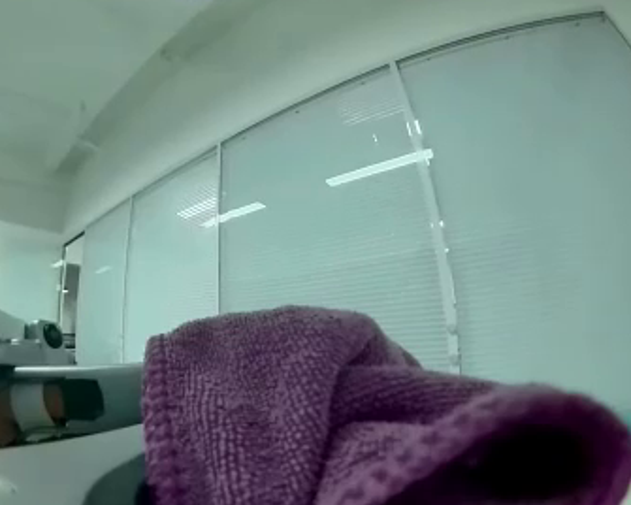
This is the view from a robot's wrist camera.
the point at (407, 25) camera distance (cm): 124
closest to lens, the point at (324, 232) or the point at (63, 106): point at (324, 232)
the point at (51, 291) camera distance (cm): 286
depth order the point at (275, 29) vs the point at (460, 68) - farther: point at (275, 29)
